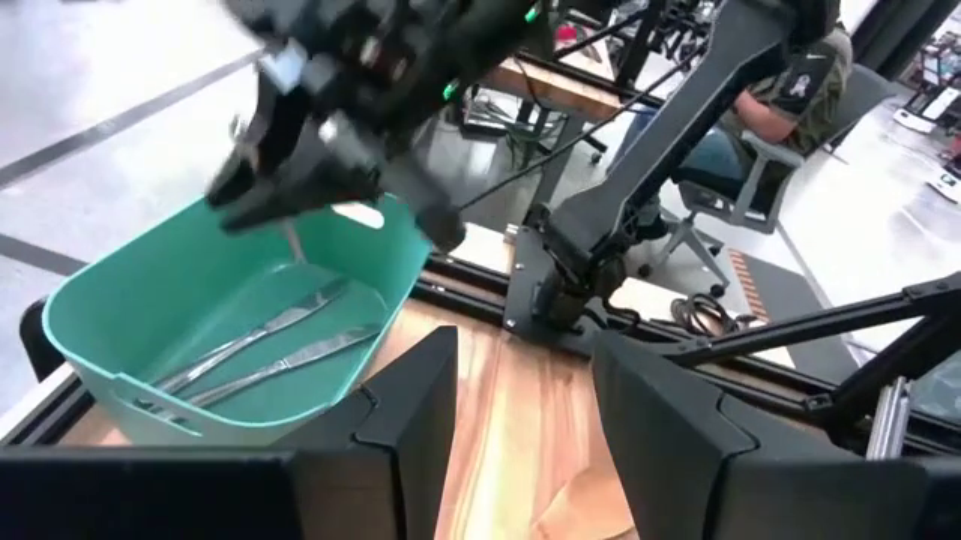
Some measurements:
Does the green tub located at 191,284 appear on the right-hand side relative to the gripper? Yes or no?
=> No
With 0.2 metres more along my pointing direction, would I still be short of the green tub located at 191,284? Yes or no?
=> Yes
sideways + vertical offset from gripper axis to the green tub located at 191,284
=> Left 0.267 metres, down 0.097 metres
